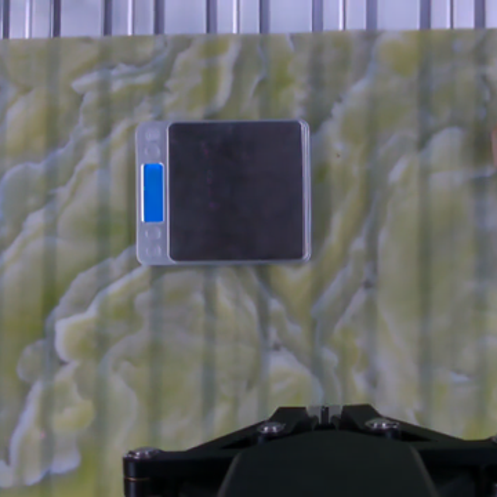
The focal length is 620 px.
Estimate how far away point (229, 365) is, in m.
0.466
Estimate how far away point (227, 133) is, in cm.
45.3
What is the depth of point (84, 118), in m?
0.474
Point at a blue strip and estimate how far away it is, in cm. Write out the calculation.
Location: (153, 170)
Edges: (153, 164), (153, 221)
Size in the image = 221 - 164 = 57 px
Actual size: about 4.2 cm
Depth = focal length * actual size / size in the image = 620 * 4.2 / 57 = 45.7 cm
